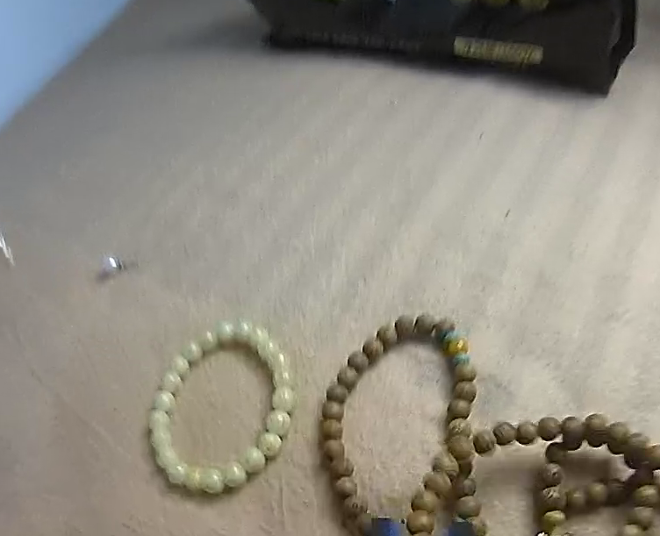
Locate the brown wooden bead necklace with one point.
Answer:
[583, 477]

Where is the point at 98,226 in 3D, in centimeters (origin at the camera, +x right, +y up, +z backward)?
(-12.5, 2.7, -27.6)

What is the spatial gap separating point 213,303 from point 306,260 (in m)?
0.040

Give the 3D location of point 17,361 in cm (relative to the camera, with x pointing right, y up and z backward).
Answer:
(-15.6, -3.6, -23.3)

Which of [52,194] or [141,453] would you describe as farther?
[52,194]

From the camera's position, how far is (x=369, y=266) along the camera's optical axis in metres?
0.200

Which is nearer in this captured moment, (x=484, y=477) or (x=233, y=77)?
(x=484, y=477)

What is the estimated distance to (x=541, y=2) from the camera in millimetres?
222

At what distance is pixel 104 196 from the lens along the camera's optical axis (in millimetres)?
292

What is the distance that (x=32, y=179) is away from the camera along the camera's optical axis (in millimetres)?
346

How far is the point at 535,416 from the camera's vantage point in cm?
14.6

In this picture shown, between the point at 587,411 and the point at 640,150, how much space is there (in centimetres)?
13.1

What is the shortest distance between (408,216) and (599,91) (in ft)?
0.415

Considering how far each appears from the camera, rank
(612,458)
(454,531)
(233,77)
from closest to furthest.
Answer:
(454,531)
(612,458)
(233,77)

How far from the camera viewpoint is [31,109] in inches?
17.71

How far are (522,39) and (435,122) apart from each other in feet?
0.208

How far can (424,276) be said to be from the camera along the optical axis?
190mm

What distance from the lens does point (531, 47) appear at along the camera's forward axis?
0.241m

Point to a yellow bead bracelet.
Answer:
(218,420)
